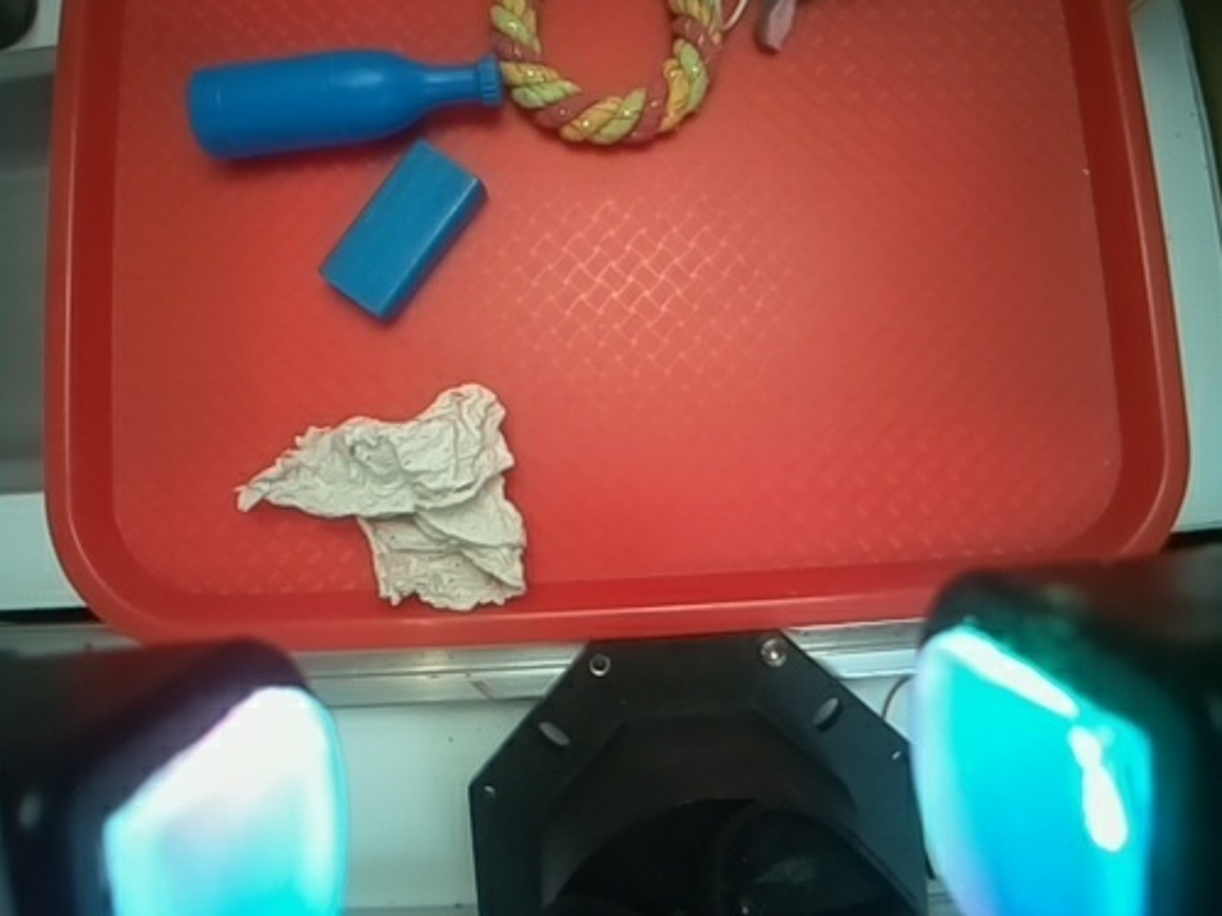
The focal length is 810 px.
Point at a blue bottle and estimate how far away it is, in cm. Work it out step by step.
Position in the image: (329, 96)
Opposite edges: (188, 117), (499, 79)
Span in the image = √((499 - 188)² + (117 - 79)²) = 313 px
True span ≈ 10.4 cm
Depth = focal length × true span / span in the image = 810 × 10.4 / 313 = 26.9 cm
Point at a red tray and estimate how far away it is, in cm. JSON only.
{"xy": [917, 346], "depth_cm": 27.7}
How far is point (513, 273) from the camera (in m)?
0.275
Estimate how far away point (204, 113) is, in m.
0.259
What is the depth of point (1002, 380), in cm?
27.6
